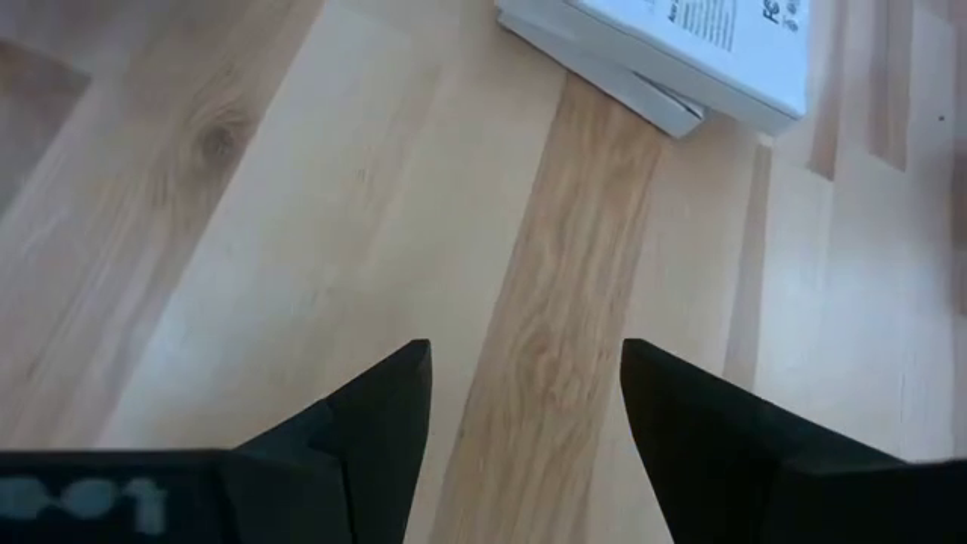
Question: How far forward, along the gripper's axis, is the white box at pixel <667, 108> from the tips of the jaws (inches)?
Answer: 3.7 in

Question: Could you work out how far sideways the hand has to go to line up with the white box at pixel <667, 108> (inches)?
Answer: right 2.2 in

